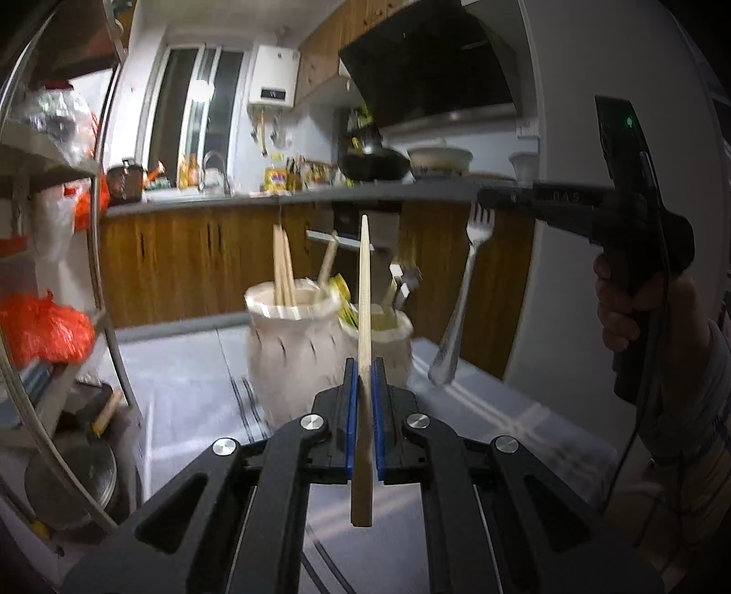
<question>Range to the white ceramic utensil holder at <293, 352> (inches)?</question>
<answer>8.5 inches</answer>
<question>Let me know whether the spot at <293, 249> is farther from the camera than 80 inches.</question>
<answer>nope</answer>
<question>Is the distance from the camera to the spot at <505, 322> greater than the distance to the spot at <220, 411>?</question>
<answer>yep</answer>
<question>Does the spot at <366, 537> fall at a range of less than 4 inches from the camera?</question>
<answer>nope</answer>
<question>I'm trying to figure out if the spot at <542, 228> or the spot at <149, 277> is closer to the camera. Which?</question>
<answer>the spot at <542, 228></answer>
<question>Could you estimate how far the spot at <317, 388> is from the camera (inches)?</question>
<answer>9.0 inches</answer>
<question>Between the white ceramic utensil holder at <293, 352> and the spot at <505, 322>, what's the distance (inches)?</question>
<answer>18.1 inches</answer>
